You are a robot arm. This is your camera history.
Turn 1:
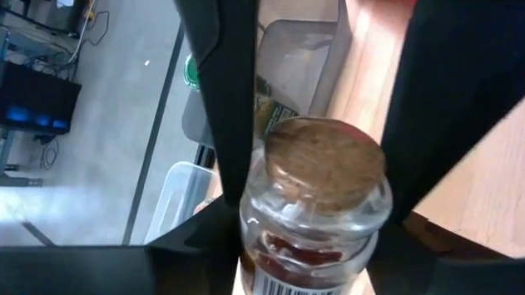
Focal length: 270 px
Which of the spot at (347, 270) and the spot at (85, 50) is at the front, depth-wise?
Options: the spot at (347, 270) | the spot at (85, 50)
the spot at (347, 270)

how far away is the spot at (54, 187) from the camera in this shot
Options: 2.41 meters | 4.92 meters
2.41 meters

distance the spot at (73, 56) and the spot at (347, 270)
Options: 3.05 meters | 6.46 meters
3.05 meters

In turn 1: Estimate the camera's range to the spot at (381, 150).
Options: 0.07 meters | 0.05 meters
0.07 meters

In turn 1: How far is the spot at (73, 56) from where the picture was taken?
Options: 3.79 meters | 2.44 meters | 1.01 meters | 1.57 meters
2.44 meters

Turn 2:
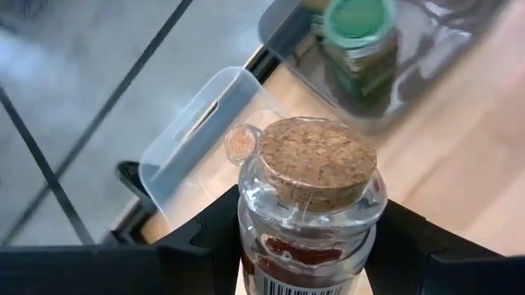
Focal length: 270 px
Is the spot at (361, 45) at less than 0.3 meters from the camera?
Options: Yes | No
Yes

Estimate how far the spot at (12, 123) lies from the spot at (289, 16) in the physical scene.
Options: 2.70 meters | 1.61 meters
2.70 meters

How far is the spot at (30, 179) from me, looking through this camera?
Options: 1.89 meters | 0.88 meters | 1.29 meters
1.89 meters

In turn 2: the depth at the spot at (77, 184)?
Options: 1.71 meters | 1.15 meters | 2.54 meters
1.71 meters

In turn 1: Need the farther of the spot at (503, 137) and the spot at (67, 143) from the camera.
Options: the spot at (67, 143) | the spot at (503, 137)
the spot at (67, 143)

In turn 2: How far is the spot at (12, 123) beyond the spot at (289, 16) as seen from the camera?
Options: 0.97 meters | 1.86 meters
1.86 meters

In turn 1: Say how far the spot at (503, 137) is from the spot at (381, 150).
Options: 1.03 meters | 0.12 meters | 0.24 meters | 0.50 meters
0.24 meters

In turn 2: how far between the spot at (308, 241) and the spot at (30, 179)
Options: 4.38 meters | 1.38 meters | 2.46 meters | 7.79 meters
2.46 meters

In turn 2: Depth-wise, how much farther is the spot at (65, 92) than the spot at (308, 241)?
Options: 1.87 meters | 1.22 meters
1.87 meters

